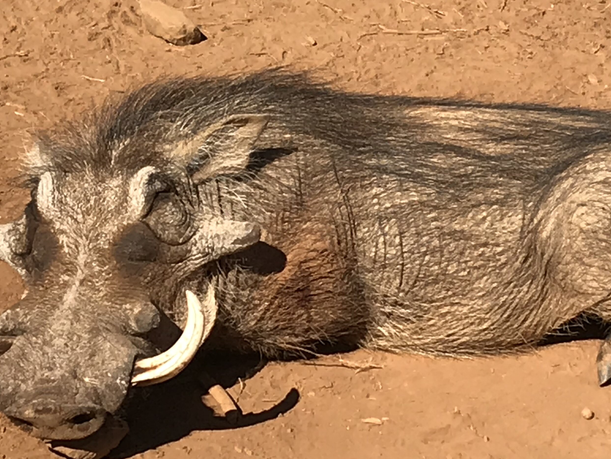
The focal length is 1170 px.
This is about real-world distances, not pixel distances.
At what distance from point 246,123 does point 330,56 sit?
7.32 feet

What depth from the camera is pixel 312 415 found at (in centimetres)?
446

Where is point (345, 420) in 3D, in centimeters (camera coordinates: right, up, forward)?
(15, -73, 444)

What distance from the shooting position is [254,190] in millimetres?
4462

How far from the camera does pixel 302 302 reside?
4.52 metres

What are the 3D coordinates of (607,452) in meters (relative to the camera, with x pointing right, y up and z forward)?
(1.11, -0.82, 4.27)

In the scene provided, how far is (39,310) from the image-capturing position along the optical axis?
157 inches

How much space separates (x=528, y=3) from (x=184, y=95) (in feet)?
10.4

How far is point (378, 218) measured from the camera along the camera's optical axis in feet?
15.1

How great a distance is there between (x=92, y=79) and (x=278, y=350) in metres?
2.32

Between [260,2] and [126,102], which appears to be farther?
[260,2]

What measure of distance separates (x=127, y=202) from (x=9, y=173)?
161 cm

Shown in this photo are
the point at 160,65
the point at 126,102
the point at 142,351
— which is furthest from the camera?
the point at 160,65

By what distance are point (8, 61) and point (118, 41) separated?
616mm

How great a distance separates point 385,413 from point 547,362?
77 centimetres

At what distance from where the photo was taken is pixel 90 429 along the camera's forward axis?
384cm

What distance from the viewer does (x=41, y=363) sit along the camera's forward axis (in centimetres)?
383

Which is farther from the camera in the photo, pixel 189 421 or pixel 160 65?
pixel 160 65

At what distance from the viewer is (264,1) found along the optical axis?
22.9ft

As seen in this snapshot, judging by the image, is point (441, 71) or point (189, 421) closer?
point (189, 421)

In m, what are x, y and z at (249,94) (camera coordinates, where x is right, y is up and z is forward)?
(-0.23, 0.55, 4.73)

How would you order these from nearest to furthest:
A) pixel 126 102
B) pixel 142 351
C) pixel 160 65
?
pixel 142 351 < pixel 126 102 < pixel 160 65

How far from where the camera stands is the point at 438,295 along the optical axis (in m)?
4.71
